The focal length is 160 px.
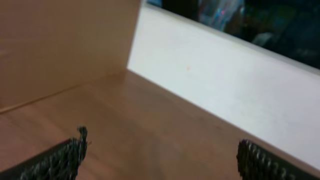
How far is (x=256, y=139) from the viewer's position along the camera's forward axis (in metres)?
0.759

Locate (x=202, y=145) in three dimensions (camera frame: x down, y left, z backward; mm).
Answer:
(212, -158, -624)

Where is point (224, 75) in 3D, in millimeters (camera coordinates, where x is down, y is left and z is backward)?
(-70, -296, -759)

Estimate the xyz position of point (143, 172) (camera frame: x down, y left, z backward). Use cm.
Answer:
(23.5, 5.1, -45.9)

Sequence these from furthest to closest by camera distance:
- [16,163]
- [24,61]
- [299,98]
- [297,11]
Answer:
[299,98] > [297,11] > [24,61] > [16,163]

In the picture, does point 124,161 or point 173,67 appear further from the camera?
point 173,67

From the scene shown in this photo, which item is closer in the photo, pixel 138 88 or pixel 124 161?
pixel 124 161

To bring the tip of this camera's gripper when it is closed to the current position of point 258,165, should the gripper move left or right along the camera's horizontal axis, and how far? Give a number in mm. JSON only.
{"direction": "right", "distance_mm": 48}

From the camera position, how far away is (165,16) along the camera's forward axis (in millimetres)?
786

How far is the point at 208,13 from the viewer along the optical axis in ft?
2.423

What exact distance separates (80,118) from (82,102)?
3.57 inches

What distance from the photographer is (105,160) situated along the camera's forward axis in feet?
1.502

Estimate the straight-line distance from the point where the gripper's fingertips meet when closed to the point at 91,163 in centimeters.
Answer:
42.3

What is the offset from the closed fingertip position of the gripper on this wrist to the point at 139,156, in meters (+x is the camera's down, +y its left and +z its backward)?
(0.172, 0.065, -0.405)

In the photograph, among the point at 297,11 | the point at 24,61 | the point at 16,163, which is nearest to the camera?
the point at 16,163

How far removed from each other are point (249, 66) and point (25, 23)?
797 millimetres

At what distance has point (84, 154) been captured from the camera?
103 millimetres

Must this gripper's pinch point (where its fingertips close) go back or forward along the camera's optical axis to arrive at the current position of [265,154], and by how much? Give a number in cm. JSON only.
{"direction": "back", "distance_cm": 2.1}

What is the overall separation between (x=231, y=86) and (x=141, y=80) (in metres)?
0.474

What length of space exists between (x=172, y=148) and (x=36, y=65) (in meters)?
0.517

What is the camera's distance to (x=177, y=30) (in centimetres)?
78.5

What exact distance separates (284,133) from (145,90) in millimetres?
681

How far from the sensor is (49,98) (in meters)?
0.591

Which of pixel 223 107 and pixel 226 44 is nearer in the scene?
pixel 226 44

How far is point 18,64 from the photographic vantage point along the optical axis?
457 mm

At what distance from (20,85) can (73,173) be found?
55.9cm

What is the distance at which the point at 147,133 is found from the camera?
0.593 metres
